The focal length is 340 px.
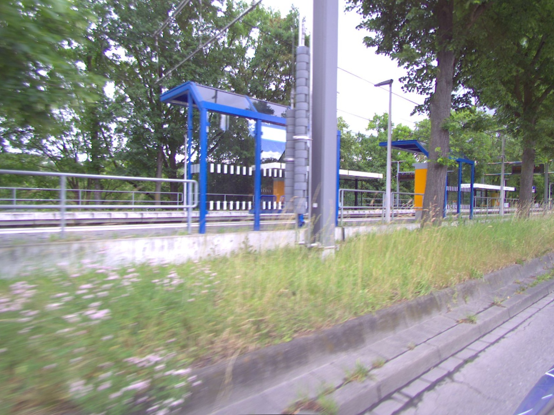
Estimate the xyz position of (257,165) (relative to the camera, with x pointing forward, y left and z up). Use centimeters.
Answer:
(680, 39, 79)

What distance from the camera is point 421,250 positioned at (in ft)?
17.0

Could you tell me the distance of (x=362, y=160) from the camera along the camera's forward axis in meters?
43.1

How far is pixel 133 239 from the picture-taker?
5151mm

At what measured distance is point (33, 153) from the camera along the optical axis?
101 ft

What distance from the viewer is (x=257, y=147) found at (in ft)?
22.2

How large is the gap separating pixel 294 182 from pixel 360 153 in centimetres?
3967

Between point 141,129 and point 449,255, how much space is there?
1635 centimetres

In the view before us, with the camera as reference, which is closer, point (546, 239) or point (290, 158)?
point (290, 158)

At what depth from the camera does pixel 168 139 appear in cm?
1866

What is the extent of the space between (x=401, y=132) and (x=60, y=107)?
134 ft

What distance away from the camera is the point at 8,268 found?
417cm

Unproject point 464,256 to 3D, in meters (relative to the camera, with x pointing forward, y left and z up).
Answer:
(5.56, -3.05, -0.76)

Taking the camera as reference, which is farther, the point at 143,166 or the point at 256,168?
the point at 143,166

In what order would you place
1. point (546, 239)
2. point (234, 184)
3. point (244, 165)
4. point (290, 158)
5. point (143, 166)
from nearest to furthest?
point (290, 158), point (244, 165), point (546, 239), point (143, 166), point (234, 184)

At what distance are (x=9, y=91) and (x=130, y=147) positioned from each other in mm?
14395

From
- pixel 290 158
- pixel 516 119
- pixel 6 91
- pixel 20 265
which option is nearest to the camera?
pixel 6 91

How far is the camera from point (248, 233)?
646 centimetres

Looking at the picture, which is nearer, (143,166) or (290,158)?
(290,158)

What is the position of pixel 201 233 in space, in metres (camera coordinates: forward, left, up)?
(5.90, 1.29, -0.43)

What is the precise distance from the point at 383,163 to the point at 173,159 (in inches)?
963

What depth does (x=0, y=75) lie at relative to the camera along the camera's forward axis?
2931 mm

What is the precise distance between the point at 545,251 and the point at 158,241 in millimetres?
8230
